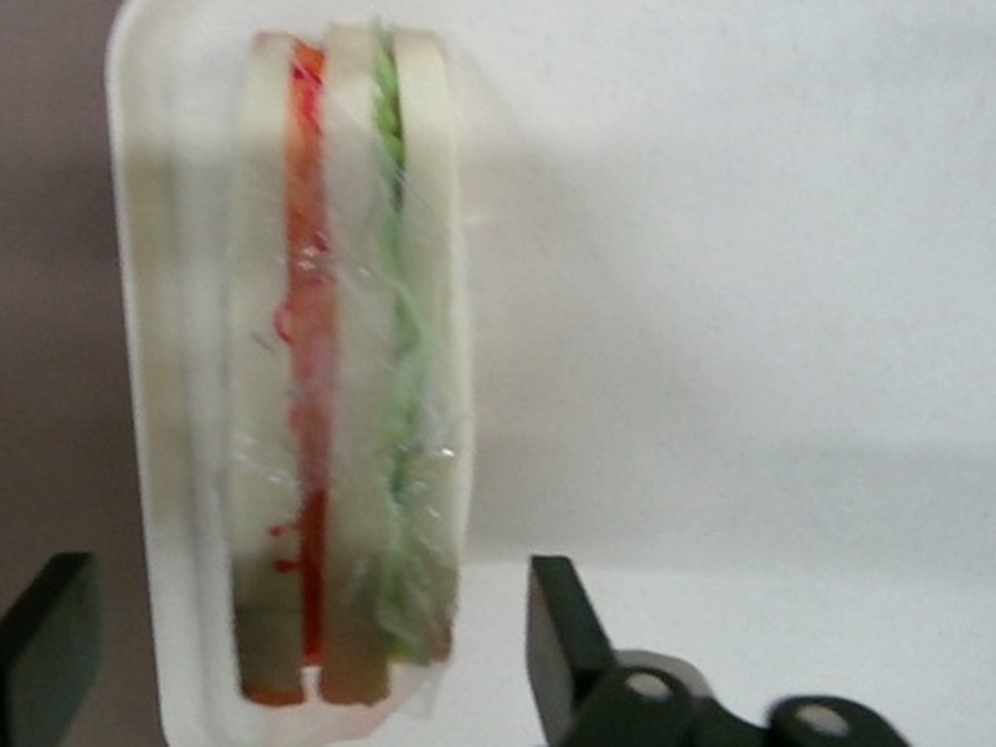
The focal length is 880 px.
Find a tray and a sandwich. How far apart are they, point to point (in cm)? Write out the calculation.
Tray: pixel (743, 268), depth: about 21.7 cm
Sandwich: pixel (340, 404), depth: about 17.3 cm
Difference across the image: about 10.2 cm
Depth difference = 21.7 - 17.3 = 4.4 cm
Straight-line distance = sqrt(difference across the image^2 + depth difference^2) = sqrt(10.2^2 + 4.4^2) = 11.1 cm
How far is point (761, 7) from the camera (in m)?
0.200
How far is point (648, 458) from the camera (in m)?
0.235
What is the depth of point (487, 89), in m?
0.215
